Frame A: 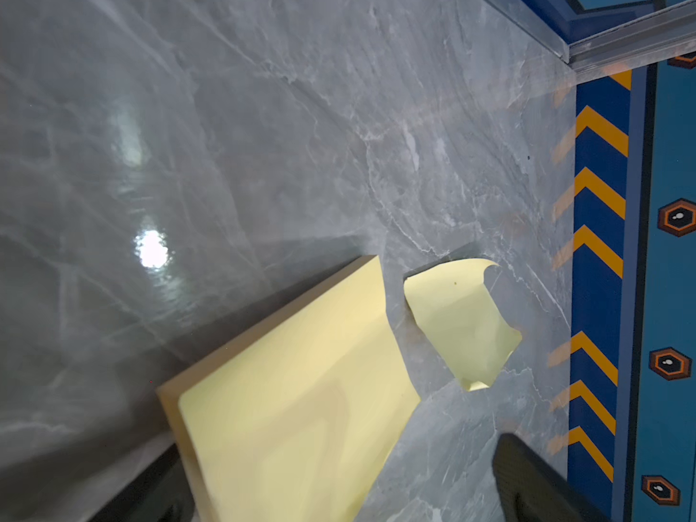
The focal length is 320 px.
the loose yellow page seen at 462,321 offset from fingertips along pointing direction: 11.4 cm
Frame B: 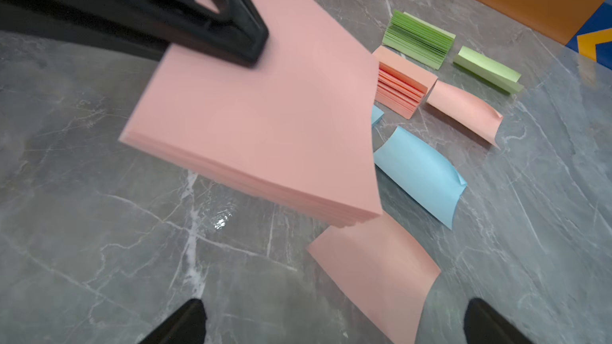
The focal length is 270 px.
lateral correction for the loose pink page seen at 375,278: right
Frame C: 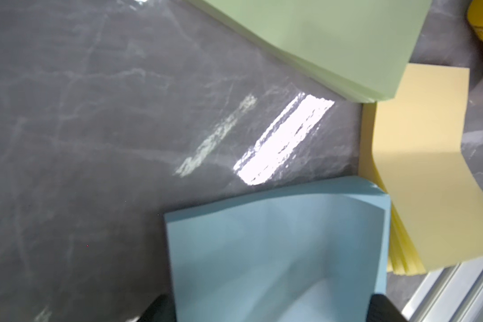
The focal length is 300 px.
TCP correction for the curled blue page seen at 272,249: left: 0.0 cm; up: 0.8 cm
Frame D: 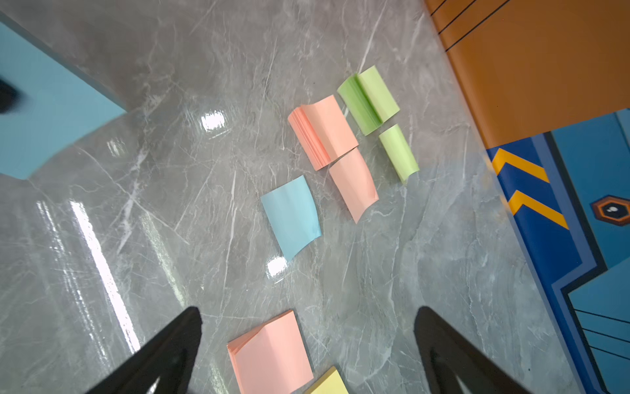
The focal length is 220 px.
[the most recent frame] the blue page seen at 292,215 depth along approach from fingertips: 16.7 cm
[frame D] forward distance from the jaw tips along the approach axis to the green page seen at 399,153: 26.4 cm
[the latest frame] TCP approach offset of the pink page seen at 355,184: 22.4 cm
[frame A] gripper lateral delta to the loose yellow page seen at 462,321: right: 7.5 cm
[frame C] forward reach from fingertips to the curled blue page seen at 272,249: 1.6 cm
